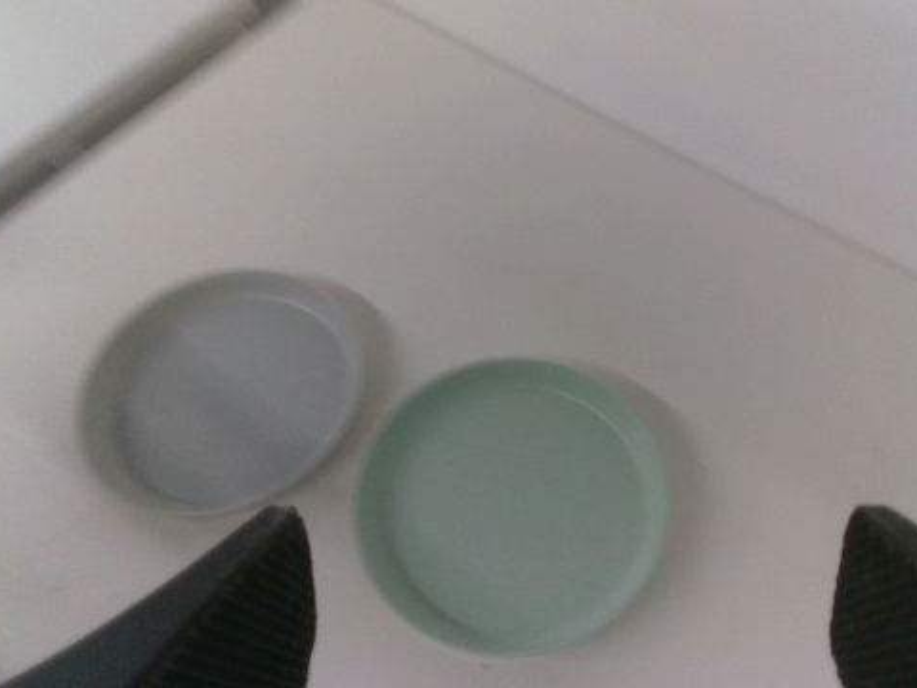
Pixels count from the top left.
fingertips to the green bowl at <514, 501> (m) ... 0.41
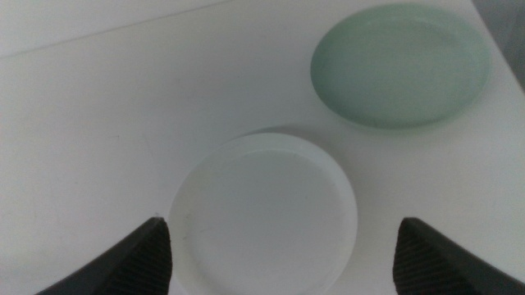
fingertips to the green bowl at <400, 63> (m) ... 0.36
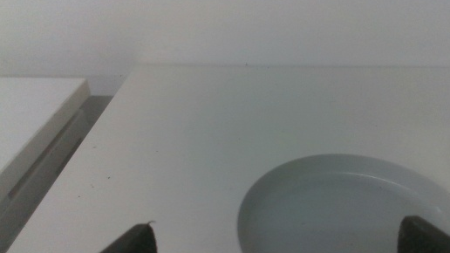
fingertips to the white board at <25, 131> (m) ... 0.43
